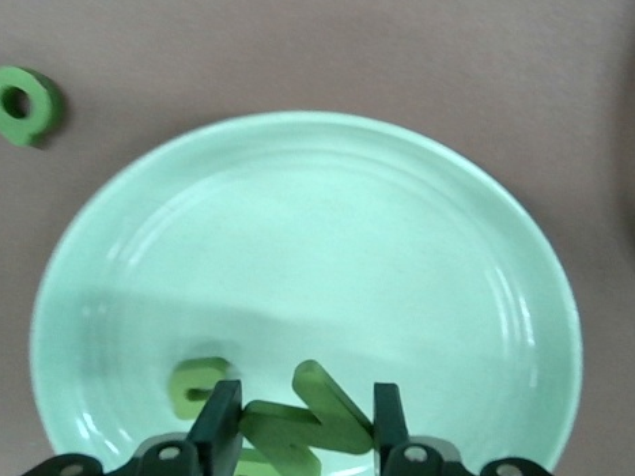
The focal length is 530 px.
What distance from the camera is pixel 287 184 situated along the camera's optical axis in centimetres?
19.0

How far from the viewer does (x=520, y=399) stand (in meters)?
0.205

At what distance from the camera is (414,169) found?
0.180 metres

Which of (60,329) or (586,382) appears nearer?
(60,329)

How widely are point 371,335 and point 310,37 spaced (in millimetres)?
113

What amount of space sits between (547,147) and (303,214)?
9.3 cm

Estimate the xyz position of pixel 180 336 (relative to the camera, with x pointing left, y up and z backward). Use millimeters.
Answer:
(54, -39, -210)

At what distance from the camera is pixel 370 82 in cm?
18.6

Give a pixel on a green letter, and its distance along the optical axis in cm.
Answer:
(307,423), 15.2 cm

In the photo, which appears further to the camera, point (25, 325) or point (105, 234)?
point (25, 325)

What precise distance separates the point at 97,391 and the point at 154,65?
0.408 feet

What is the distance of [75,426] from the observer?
0.661 ft

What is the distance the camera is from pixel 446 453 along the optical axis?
0.137m

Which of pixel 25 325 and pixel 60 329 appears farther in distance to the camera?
pixel 25 325

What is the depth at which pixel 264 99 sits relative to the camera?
18.9cm

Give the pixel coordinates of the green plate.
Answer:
(307,212)

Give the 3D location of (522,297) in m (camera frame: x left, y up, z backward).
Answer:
(-0.077, -0.022, -0.193)

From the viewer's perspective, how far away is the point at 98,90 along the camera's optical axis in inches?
7.50

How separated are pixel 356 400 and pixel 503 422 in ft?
0.196
